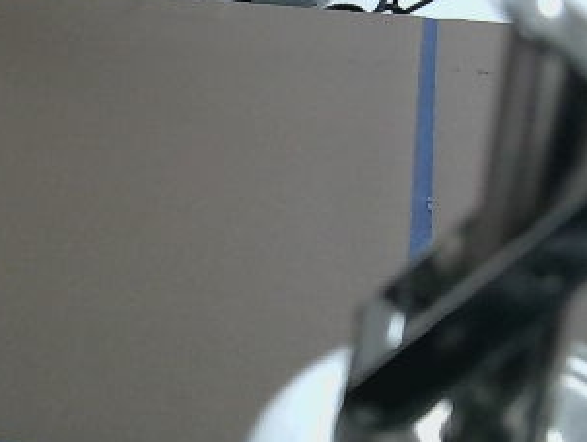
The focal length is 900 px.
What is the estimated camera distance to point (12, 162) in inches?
17.45

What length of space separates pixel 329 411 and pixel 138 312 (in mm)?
187

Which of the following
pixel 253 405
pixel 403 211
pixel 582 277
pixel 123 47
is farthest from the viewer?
pixel 123 47

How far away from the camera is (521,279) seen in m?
0.125

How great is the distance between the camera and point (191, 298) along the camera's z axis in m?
0.362

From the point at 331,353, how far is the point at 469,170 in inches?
6.13

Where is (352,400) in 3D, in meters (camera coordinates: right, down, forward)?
(0.009, 0.028, 0.140)

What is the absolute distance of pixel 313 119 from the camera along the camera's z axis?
1.605 ft

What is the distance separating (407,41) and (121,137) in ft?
0.679

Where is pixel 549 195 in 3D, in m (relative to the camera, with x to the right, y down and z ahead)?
(0.035, -0.003, 0.122)

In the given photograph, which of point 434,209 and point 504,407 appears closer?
point 504,407

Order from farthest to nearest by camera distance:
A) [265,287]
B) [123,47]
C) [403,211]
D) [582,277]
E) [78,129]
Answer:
[123,47] > [78,129] > [403,211] > [265,287] > [582,277]

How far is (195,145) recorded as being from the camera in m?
0.463

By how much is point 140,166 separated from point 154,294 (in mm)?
100

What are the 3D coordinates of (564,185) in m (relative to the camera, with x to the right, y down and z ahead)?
(0.036, -0.005, 0.120)

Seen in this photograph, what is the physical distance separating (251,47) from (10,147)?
0.569 ft

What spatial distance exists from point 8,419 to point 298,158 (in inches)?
8.09

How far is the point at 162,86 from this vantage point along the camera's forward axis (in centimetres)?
51.5

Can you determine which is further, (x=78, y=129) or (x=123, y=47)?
(x=123, y=47)

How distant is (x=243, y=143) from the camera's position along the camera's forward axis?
0.467m

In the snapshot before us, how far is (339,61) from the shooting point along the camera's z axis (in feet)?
1.807

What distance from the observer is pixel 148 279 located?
372 mm

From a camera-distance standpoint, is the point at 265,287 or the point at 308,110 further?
the point at 308,110
